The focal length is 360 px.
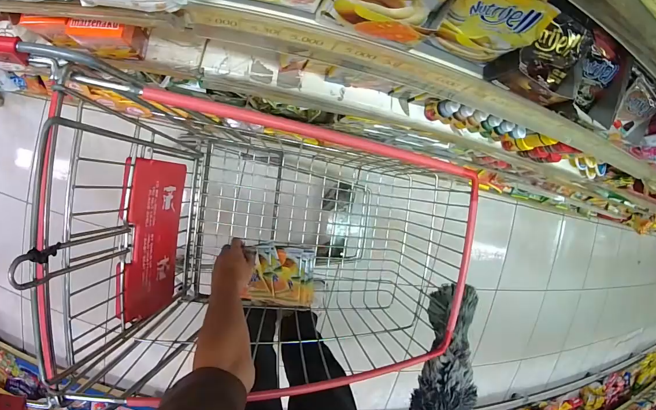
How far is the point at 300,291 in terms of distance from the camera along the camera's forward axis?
754 mm

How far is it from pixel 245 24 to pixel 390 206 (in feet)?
1.906

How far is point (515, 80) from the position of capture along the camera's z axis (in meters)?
0.329

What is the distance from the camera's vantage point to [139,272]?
1.563 feet

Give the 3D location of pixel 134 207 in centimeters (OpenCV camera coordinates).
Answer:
(-26.9, 1.1, 44.7)

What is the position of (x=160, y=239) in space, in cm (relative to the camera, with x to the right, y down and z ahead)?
(-26.8, 6.3, 53.1)

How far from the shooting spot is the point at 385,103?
1.848ft

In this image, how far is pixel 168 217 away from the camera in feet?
1.814

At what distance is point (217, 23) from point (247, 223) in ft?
1.790

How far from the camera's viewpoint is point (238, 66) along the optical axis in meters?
0.495

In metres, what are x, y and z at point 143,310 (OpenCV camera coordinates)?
(-0.286, 0.179, 0.497)

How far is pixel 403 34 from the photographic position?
293 millimetres

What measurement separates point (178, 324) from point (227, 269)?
146 mm

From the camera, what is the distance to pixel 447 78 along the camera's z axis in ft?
1.105

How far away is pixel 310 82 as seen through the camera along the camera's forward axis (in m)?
0.525

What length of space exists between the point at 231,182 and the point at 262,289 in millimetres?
243

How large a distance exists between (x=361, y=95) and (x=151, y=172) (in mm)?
349
